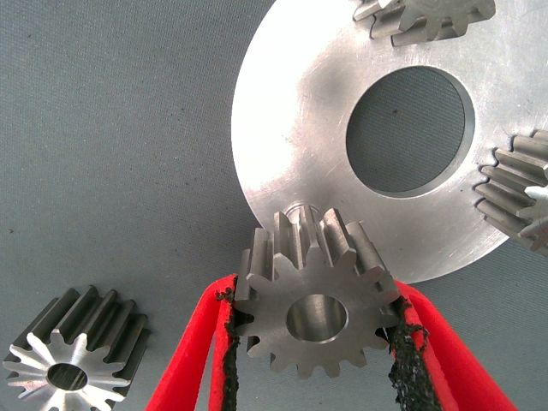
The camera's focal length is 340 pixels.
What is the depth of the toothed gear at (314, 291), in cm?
8.3
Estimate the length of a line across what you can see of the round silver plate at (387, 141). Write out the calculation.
True size: about 11.1 cm
Endpoints: (232, 141), (509, 141)
Apparent size = 509 - 232 = 277 px
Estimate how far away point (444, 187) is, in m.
0.140
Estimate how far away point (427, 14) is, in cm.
9.1
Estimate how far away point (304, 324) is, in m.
0.089
